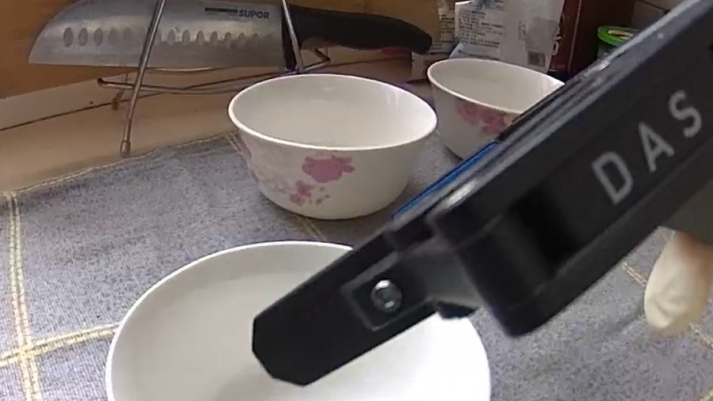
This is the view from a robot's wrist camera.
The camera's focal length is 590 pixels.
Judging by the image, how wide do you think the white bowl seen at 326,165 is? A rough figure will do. 0.09 metres
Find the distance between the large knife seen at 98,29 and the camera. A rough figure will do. 0.34 metres
